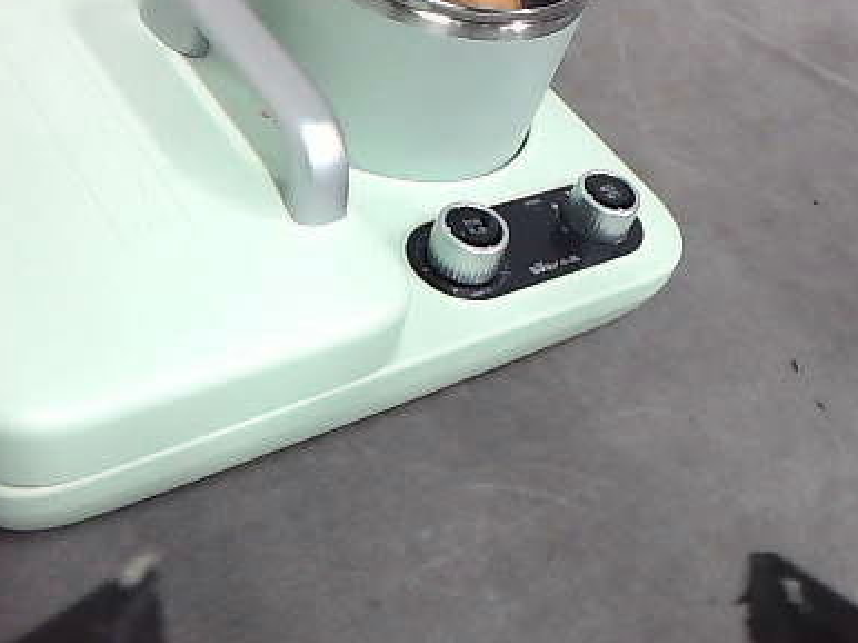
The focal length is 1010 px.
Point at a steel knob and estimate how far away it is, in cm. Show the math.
Position in the image: (467, 245)
Edge pixels: (430, 231), (504, 256)
Size in the image = √((504 − 430)² + (256 − 231)²) = 78 px
Actual size ≈ 3.3 cm
Depth = focal length × actual size ÷ size in the image = 1010 × 3.3 ÷ 78 = 42.7 cm
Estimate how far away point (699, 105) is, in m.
0.709
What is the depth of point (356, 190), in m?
0.460
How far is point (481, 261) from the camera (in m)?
0.428
